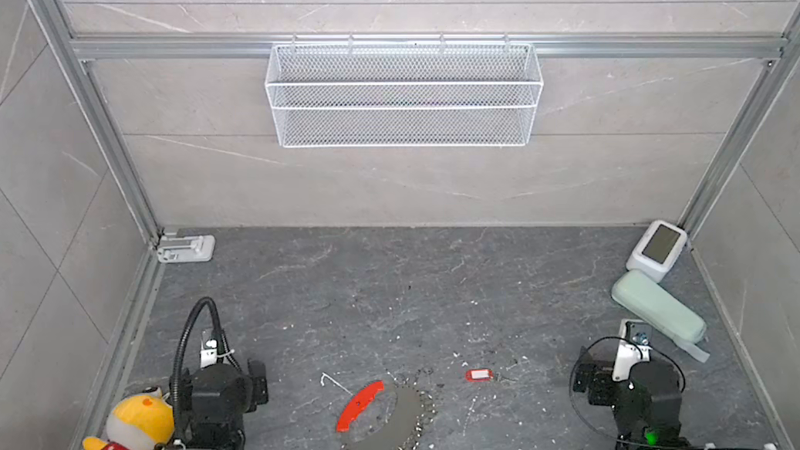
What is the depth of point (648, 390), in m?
0.713
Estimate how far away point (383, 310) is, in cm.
109.9
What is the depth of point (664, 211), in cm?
125.5
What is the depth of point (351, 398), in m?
0.978
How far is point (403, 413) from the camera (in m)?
0.954
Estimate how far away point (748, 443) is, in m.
0.927
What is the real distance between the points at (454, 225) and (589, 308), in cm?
33.7
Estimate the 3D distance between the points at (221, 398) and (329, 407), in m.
0.281
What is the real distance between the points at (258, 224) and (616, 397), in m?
0.830
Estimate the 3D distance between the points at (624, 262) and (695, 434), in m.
0.380
